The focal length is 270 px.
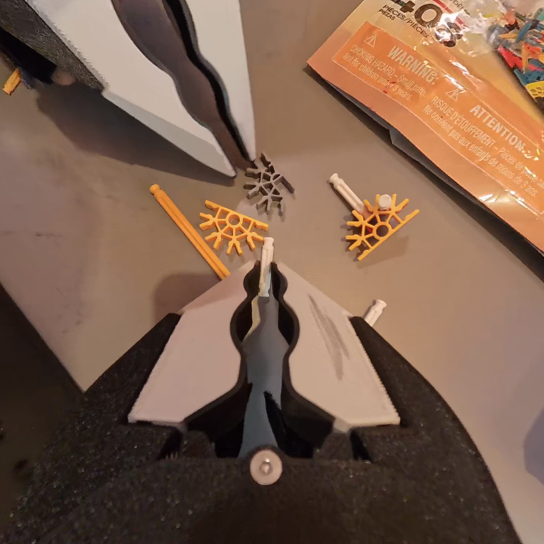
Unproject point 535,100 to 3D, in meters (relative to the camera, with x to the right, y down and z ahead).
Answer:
(0.155, -0.100, 0.172)

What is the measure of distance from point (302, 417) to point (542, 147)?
0.655 feet

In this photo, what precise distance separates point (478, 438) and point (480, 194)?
13.4 centimetres

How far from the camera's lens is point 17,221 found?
0.152m

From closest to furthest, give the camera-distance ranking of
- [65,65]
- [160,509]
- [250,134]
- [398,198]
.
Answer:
[160,509] → [65,65] → [250,134] → [398,198]

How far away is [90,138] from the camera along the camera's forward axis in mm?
164

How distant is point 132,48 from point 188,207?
0.070 m

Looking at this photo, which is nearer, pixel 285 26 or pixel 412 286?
pixel 412 286

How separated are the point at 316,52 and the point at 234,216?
0.120 m

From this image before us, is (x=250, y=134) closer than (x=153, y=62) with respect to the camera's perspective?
No

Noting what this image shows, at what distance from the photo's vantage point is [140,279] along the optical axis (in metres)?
0.150

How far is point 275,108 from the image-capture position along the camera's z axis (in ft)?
0.573

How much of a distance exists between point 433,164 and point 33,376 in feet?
0.787

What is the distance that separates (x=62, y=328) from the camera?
143mm

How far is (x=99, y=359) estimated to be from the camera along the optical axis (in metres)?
0.141

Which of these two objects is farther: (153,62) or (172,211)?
(172,211)

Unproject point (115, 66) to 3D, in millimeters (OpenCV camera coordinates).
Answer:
(-58, -75, 107)

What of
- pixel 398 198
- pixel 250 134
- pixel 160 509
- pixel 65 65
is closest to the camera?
pixel 160 509

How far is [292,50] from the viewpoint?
0.183 m

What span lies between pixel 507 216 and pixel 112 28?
200 mm

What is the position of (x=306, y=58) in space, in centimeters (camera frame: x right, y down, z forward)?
(2.1, -13.2, 18.2)

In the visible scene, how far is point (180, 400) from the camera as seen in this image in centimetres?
6.5

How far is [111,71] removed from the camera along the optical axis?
107 mm
